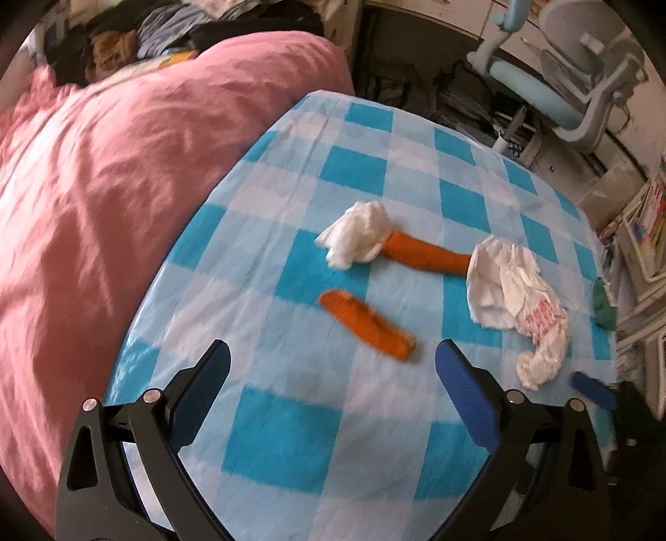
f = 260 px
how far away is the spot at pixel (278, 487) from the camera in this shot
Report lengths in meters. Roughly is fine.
The depth is 0.10 meters.

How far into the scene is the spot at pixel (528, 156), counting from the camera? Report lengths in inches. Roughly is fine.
Estimated at 32 inches.

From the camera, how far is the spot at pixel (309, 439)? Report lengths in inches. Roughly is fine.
The spot at pixel (309, 439) sits about 5 inches away.

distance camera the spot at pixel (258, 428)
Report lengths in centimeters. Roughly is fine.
About 12 centimeters from the camera.

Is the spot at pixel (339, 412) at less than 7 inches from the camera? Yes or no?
Yes

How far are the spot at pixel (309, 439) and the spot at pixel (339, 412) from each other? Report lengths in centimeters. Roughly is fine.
~2 centimeters

